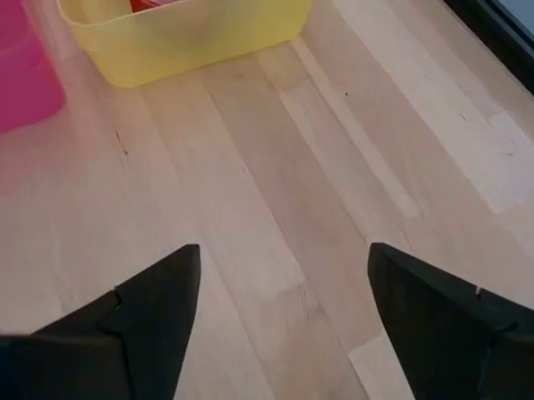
### Estimate the straight-line distance from the gripper tips to the yellow tray at pixel 147,45. Roughly is fine.
0.20 m.

